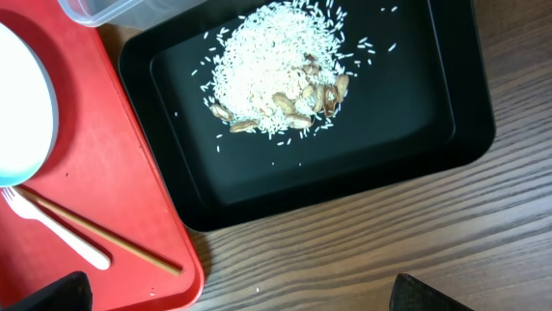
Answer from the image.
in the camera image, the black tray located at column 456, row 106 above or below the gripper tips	above
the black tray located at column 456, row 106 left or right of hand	right
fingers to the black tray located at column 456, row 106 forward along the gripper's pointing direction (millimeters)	190
